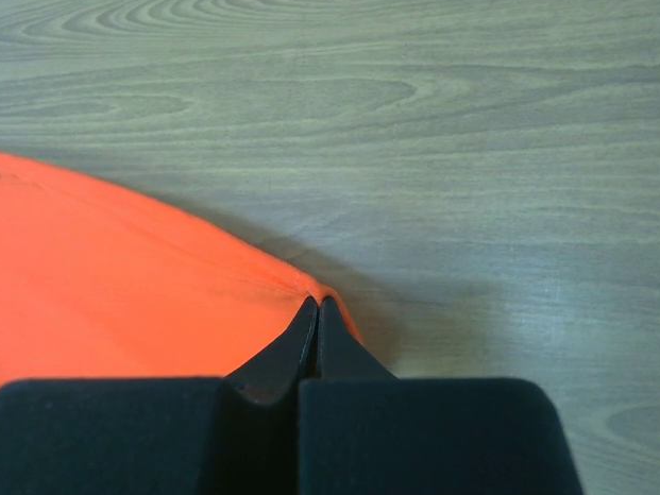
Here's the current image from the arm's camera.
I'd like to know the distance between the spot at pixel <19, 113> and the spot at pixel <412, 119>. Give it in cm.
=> Approx. 31.6 centimetres
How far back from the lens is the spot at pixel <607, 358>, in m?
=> Approx. 0.182 metres
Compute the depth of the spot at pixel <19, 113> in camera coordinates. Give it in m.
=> Approx. 0.339 metres
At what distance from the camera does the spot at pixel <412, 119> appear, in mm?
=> Approx. 231 millimetres
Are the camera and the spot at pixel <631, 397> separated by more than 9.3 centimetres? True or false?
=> True
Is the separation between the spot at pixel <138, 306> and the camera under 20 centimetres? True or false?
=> False
